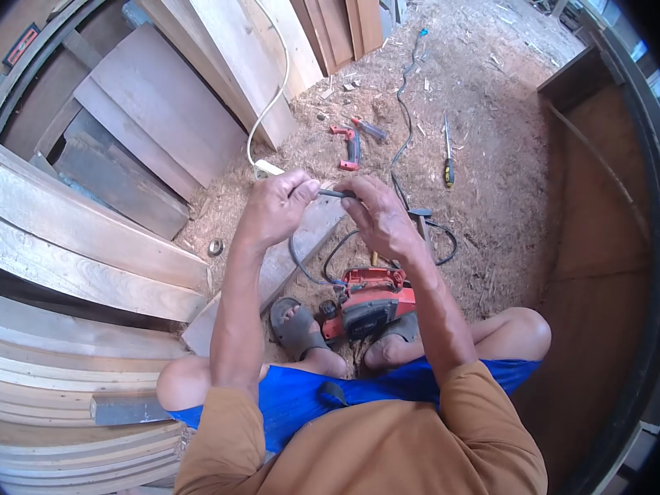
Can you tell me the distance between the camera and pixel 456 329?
331 mm

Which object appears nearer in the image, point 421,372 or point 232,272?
point 232,272

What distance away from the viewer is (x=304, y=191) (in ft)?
1.03

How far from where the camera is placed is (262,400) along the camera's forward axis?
1.274 feet

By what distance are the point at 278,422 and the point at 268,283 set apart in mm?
331

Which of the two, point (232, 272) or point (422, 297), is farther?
point (422, 297)

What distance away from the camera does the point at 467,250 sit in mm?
722

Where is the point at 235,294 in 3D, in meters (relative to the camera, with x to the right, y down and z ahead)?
(-0.121, 0.060, 0.307)

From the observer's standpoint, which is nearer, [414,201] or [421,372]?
[421,372]

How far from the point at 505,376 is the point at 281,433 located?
425 mm

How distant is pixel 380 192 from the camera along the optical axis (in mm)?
334

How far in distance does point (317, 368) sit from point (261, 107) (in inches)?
27.10

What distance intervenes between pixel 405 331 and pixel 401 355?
0.259 feet

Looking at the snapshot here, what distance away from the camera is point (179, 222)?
69.7 cm

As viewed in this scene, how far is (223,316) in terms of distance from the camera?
1.027 ft

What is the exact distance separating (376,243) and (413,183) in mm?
483

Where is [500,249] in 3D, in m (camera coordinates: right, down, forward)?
(0.569, 0.006, 0.709)

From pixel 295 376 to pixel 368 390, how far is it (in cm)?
14.7

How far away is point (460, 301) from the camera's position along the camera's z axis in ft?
2.26

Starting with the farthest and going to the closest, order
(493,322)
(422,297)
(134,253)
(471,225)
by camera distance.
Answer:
(471,225) > (134,253) > (493,322) > (422,297)

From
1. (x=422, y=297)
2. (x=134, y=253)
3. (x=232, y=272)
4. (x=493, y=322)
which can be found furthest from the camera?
(x=134, y=253)

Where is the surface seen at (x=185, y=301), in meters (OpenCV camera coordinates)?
(-0.378, 0.141, 0.580)

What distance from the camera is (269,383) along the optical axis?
41.5 cm
